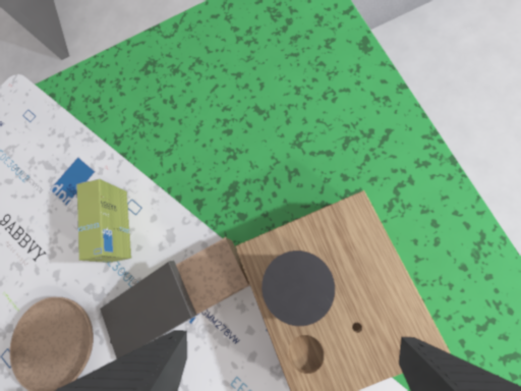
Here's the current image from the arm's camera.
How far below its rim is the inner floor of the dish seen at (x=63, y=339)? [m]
approximately 0.010 meters
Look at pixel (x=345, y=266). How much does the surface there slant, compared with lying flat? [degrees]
approximately 0 deg
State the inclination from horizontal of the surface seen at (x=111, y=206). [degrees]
approximately 90 deg
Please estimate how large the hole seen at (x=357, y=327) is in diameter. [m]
approximately 0.007 meters
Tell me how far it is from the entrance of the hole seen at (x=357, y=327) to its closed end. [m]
approximately 0.008 meters
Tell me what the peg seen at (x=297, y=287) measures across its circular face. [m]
approximately 0.042 meters
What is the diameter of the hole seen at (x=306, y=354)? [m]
approximately 0.023 meters
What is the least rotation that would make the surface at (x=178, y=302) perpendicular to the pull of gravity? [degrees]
approximately 18 deg
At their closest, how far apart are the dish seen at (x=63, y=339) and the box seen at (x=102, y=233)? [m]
approximately 0.040 meters
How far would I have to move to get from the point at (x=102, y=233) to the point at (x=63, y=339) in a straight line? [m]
approximately 0.108 meters
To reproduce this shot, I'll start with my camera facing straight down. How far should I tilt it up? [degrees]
approximately 17 deg
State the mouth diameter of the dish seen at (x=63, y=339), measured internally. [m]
approximately 0.074 meters
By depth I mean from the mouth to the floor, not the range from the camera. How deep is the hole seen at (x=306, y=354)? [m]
approximately 0.008 meters
